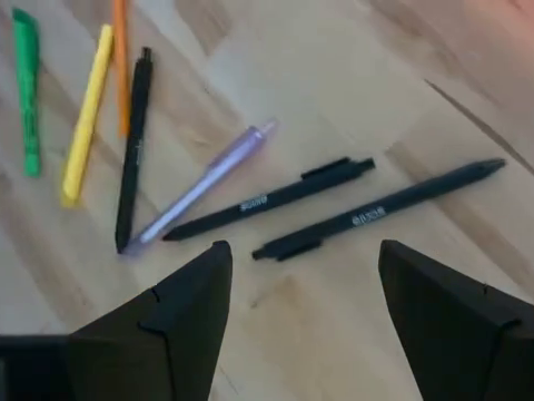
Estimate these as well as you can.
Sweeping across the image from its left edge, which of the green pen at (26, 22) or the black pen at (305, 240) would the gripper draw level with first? The green pen
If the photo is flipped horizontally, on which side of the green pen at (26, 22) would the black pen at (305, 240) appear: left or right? Left
